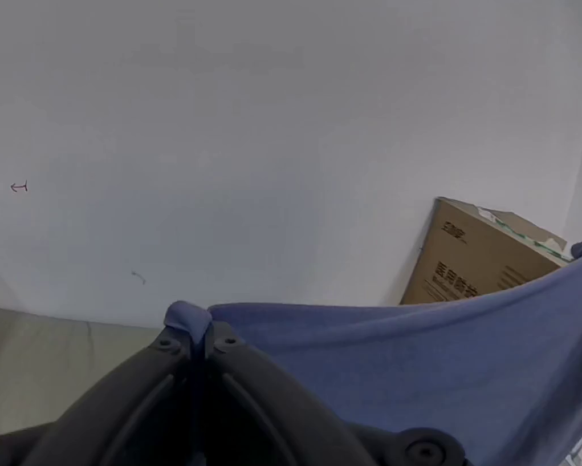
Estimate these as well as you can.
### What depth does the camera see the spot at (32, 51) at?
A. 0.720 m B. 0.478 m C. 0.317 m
B.

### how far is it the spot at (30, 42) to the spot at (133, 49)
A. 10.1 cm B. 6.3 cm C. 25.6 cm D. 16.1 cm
C.

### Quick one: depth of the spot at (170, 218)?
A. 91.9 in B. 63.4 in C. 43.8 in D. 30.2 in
D.

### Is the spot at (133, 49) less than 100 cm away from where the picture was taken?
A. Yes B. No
A.

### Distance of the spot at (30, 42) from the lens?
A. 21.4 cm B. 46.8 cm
B.

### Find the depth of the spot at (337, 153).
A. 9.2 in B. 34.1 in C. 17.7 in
B.

